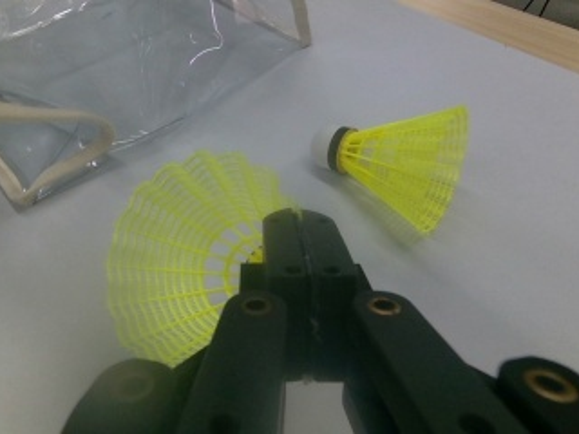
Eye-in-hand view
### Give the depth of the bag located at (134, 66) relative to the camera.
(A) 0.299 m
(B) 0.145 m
(A) 0.299 m

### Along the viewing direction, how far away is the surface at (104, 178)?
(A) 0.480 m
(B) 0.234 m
(B) 0.234 m

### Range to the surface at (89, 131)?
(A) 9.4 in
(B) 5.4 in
(A) 9.4 in

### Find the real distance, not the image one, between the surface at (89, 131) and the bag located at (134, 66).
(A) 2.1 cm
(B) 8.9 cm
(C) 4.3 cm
(B) 8.9 cm

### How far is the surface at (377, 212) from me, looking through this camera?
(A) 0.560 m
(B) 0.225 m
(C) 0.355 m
(B) 0.225 m

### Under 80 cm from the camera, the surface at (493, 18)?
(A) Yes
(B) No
(A) Yes

